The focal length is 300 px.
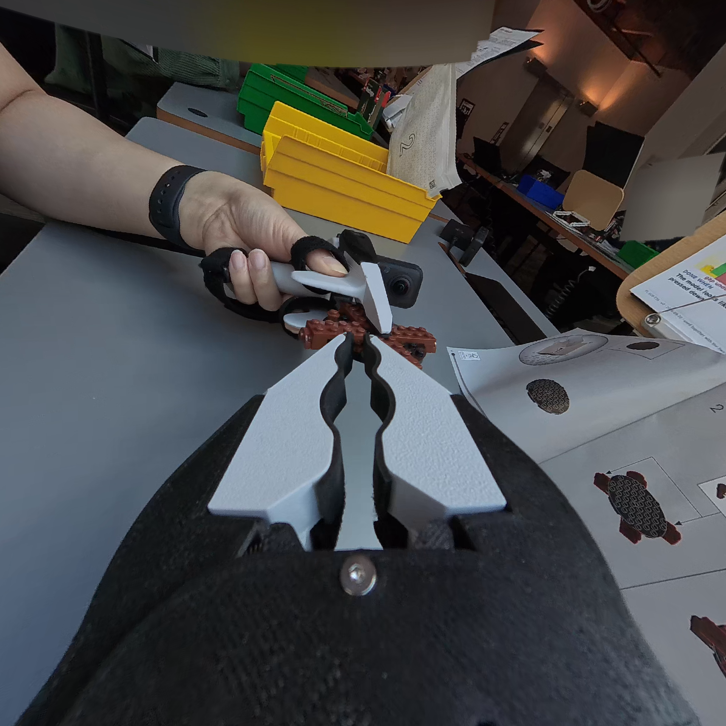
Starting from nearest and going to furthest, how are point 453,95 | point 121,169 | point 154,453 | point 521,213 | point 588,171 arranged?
point 154,453 → point 121,169 → point 453,95 → point 588,171 → point 521,213

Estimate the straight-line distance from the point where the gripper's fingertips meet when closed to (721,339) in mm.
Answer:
386

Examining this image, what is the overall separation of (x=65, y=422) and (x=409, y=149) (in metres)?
0.63

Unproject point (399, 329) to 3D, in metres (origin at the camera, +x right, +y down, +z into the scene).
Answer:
(0.023, -0.021, 0.188)

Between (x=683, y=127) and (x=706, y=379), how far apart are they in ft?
18.22

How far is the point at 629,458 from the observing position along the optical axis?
0.25 meters

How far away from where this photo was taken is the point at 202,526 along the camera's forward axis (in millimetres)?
61

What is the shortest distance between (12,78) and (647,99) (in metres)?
7.08

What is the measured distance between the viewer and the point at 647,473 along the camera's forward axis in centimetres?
23.8

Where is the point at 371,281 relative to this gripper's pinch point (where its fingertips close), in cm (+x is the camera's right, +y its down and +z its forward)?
(0.7, -3.8, 3.8)

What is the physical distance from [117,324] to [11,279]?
0.267 ft

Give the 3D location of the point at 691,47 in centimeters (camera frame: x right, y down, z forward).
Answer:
(415.8, -399.5, 386.1)

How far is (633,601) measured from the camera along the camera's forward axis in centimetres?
22.2

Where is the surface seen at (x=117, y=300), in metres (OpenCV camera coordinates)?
(-0.207, -0.053, 0.257)

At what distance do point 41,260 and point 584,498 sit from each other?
1.642ft

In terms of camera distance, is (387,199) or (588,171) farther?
(588,171)

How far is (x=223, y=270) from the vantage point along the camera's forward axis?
221 mm

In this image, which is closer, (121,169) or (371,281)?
(371,281)

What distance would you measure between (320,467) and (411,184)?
1.800 ft

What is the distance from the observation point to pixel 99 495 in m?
0.17

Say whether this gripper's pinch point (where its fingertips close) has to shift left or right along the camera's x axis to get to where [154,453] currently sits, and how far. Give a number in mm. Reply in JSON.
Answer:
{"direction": "left", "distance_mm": 129}

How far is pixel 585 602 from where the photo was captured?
50 mm

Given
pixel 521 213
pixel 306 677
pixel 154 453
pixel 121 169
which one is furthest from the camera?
pixel 521 213

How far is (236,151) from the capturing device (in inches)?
23.19

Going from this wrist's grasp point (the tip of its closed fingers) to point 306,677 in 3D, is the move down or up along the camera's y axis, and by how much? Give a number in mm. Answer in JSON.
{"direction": "down", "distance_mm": 55}

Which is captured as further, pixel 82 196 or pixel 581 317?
pixel 581 317

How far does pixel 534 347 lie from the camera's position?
39.4 cm
